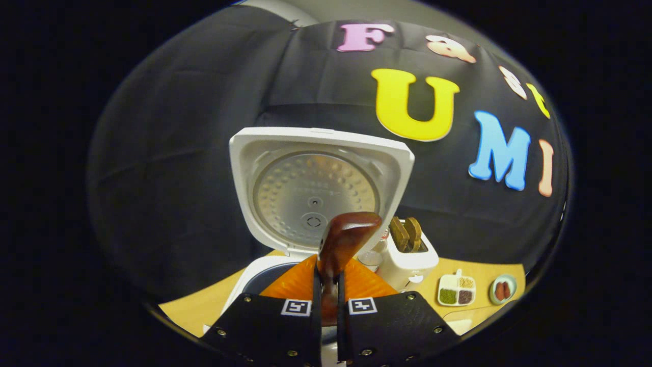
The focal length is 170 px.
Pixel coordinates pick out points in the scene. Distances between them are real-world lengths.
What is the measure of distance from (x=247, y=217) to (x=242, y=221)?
734 millimetres

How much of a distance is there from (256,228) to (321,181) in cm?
13.3

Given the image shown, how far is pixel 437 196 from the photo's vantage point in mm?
492

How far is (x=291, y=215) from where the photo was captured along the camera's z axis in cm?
22.7

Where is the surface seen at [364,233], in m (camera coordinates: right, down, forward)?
(0.018, 0.025, 0.074)

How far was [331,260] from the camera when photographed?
0.282ft

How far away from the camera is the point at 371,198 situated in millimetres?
204

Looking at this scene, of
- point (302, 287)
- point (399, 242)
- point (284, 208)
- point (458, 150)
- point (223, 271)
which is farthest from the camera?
point (223, 271)

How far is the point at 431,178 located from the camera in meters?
0.488

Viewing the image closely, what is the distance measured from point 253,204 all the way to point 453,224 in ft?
2.183

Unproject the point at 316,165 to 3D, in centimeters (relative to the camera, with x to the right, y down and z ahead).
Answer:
(-1.2, -2.8, 18.5)

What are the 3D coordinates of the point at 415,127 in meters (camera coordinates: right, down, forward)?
(0.297, -0.229, 0.458)

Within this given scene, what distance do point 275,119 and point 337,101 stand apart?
316 millimetres

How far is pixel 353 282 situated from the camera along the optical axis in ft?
0.294

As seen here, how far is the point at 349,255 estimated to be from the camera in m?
0.083

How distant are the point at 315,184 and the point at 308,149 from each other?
50 millimetres

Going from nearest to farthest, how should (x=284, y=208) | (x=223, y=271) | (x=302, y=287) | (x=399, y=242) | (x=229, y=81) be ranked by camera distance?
(x=302, y=287), (x=284, y=208), (x=399, y=242), (x=229, y=81), (x=223, y=271)

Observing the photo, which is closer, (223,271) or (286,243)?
(286,243)

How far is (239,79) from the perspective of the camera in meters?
0.596

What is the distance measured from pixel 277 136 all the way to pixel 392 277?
372 millimetres

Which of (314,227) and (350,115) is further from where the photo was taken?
(350,115)

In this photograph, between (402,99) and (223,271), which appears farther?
(223,271)

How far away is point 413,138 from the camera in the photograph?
0.476 meters
